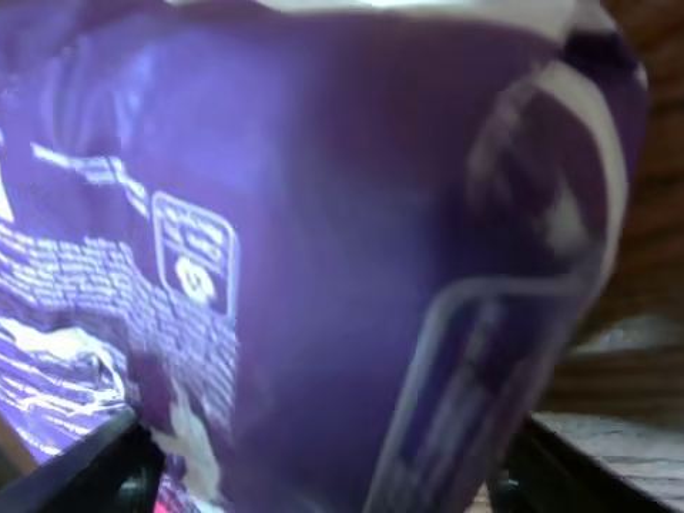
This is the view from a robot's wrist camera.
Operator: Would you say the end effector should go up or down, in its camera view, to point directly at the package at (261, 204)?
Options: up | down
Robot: up
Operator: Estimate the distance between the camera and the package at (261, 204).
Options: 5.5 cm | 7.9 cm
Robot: 5.5 cm
